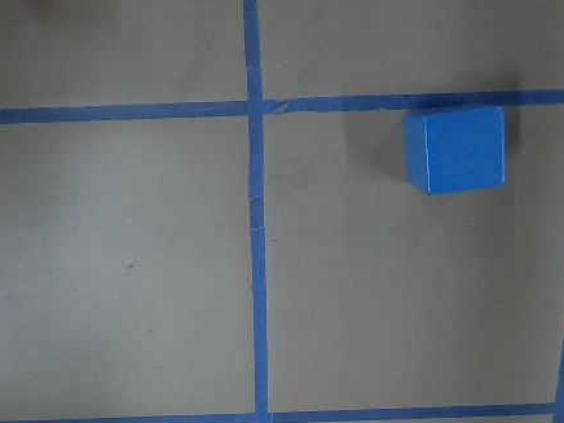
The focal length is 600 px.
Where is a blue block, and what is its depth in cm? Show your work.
Position in the image: (454, 144)
Opposite edges: (406, 153), (504, 146)
Span in the image = sqrt((504 - 406)**2 + (153 - 146)**2) = 98 px
True span ~ 6.2 cm
Distance from the camera = focal length * true span / span in the image = 600 * 6.2 / 98 = 38.0 cm
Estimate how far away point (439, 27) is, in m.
0.396
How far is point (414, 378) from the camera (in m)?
0.468
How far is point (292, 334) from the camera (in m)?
0.457
